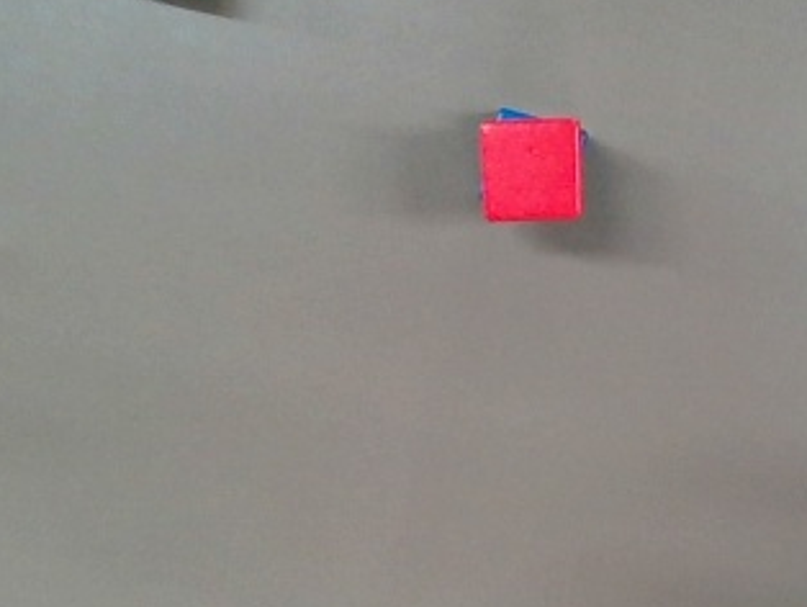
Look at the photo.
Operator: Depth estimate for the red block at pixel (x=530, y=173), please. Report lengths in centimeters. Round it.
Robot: 50 cm
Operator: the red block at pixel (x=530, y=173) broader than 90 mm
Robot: No
